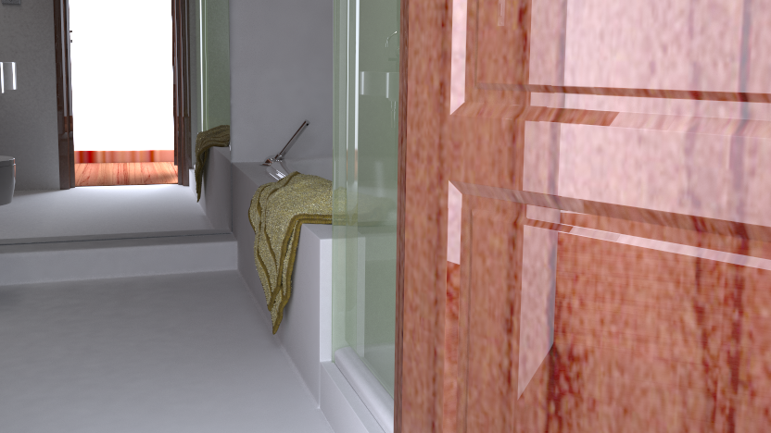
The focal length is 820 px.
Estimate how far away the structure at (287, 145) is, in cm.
363.3
